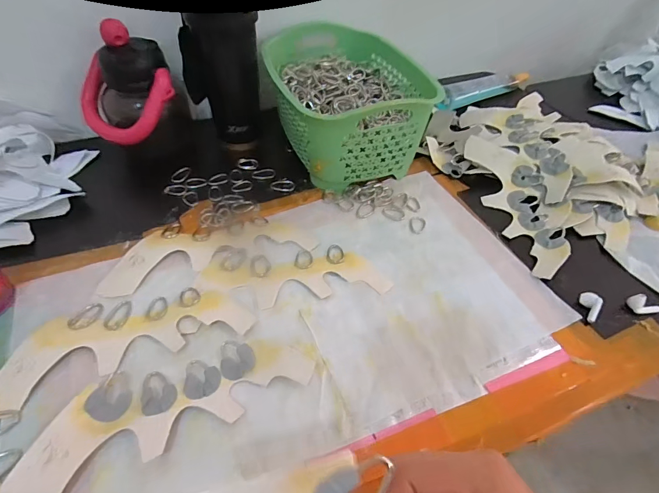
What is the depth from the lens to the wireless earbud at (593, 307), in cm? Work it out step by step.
Edges: (590, 291), (590, 324)
True size across the line of sight ≈ 3.3 cm
Apparent size = 324 - 291 = 33 px
Focal length ≈ 390 px
Distance from the camera = focal length * true size / apparent size = 390 * 3.3 / 33 = 39.0 cm
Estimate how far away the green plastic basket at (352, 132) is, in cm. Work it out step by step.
Edges: (276, 99), (443, 99)
True size across the line of sight ≈ 24.3 cm
Apparent size = 443 - 276 = 167 px
Distance from the camera = focal length * true size / apparent size = 390 * 24.3 / 167 = 56.7 cm
